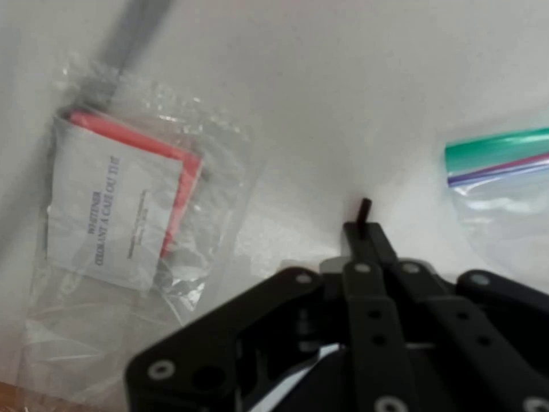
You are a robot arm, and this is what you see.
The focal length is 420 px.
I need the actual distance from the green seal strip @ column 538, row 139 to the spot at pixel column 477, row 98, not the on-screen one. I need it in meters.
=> That's roughly 0.030 meters.
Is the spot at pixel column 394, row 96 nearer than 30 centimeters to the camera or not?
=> Yes
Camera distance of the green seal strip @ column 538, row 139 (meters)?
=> Maybe 0.152 meters.
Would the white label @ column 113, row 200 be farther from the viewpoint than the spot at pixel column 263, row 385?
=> Yes
